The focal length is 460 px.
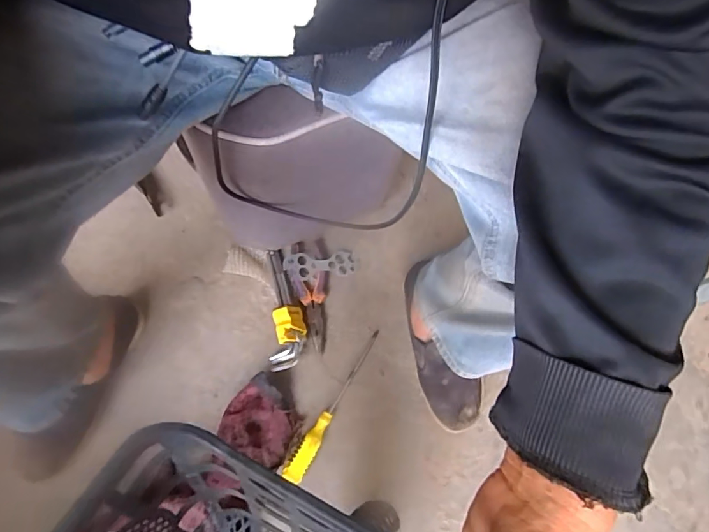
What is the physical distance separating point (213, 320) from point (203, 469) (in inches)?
19.48

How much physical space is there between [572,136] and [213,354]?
1.994ft

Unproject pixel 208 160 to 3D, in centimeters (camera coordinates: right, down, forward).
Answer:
(-17.1, -12.3, 53.7)

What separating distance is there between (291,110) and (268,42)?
0.189 meters

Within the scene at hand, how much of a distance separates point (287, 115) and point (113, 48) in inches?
6.82

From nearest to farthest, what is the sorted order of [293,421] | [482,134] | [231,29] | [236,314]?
[231,29] → [482,134] → [293,421] → [236,314]

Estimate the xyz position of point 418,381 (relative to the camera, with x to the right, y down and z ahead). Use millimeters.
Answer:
(100, 180, 720)

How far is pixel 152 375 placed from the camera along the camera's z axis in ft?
2.242

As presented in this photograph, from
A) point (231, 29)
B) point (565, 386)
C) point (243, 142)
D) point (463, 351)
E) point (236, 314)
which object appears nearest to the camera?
point (565, 386)

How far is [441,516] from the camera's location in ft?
2.146

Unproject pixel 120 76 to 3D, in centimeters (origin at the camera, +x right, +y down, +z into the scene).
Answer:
(-17.9, -14.5, 35.2)

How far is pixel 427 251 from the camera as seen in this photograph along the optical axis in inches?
31.96

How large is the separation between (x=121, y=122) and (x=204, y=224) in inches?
17.76

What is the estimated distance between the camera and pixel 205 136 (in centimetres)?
50.7

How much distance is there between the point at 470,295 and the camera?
476 millimetres

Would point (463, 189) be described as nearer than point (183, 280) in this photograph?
Yes

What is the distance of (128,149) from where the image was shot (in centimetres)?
36.0

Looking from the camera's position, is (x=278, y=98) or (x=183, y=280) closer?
(x=278, y=98)

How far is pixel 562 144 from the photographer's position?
0.807ft

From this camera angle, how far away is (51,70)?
12.23 inches

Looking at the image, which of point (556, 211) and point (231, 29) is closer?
point (556, 211)

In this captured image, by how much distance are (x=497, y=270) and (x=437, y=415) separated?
0.392 meters

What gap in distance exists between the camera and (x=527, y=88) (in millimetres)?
333
